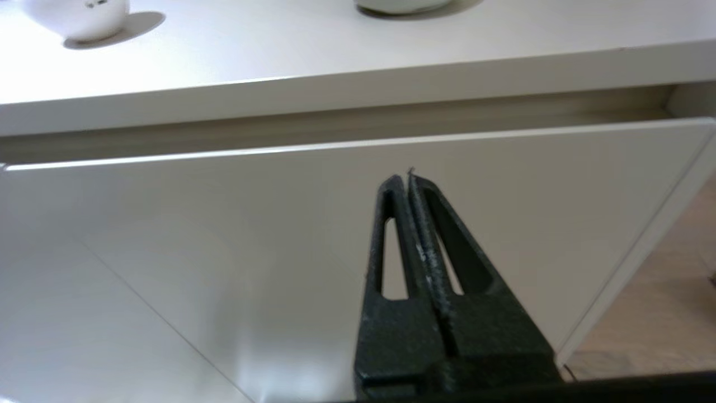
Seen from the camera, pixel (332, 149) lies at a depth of 9.4 inches.
